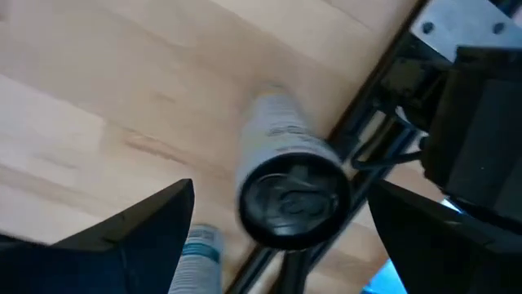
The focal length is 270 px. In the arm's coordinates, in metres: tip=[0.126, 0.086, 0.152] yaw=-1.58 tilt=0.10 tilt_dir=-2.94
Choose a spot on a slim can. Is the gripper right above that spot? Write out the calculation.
Slim can: pixel (290, 176)
Going straight down, the gripper lands at: (284, 179)
Error right in the image ≈ 0.003 m
Error up in the image ≈ 0.001 m
Image right, in the arm's axes = (cos(yaw), sin(yaw)) = (cos(-1.58), sin(-1.58)) = (-0.009, -1.000)
Image up, in the arm's axes = (-sin(yaw), cos(yaw)) = (1.000, -0.009)
Move = error right × image right + error up × image up = 0.003 × (-0.009, -1.000) + 0.001 × (1.000, -0.009) = (0.001, -0.003) m
Goal = tip + move = (0.126, 0.086) + (0.001, -0.003) = (0.127, 0.083) m
Length of the move = √(0.001² + (-0.003)²) = 0.003 m
Lined up (within 0.02 m)? 0.003 < 0.02, so yes
